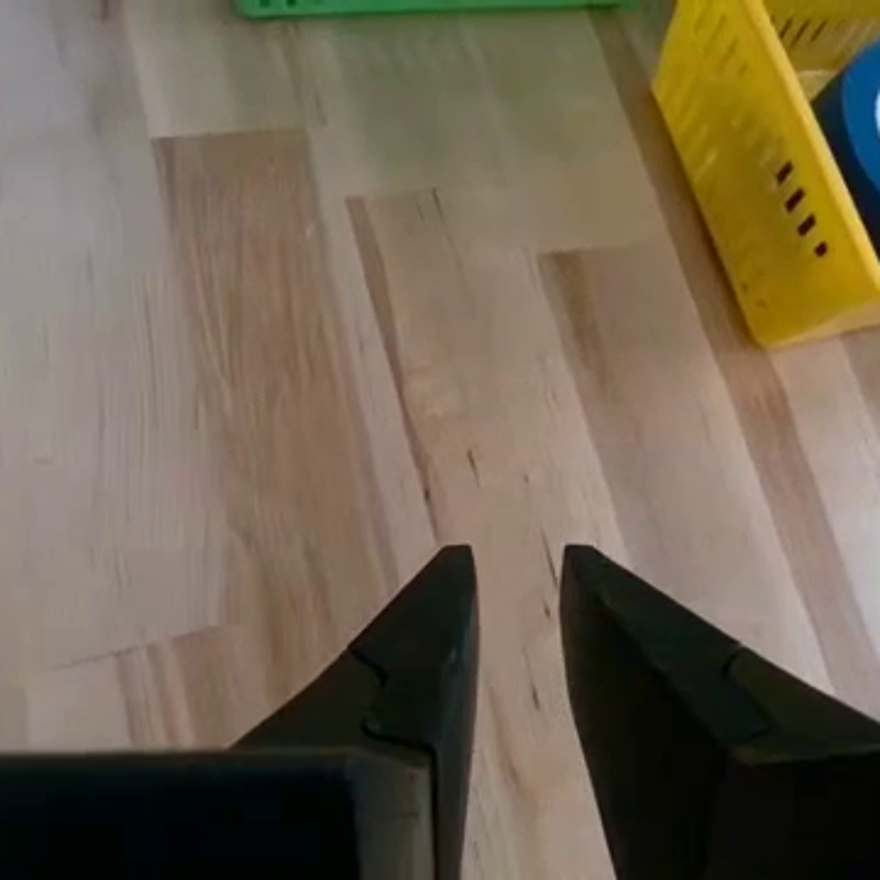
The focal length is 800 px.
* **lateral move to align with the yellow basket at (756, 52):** right by 6 cm
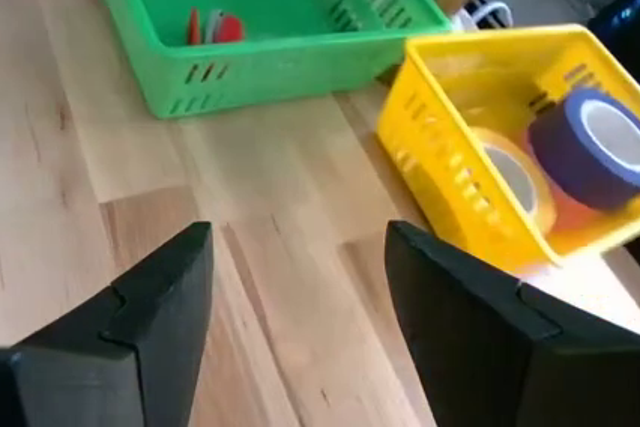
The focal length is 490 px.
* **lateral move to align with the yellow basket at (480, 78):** right by 11 cm
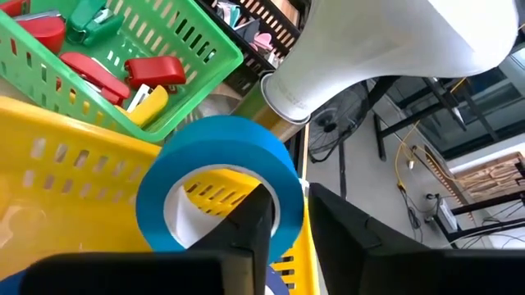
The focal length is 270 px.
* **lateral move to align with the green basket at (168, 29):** left by 9 cm
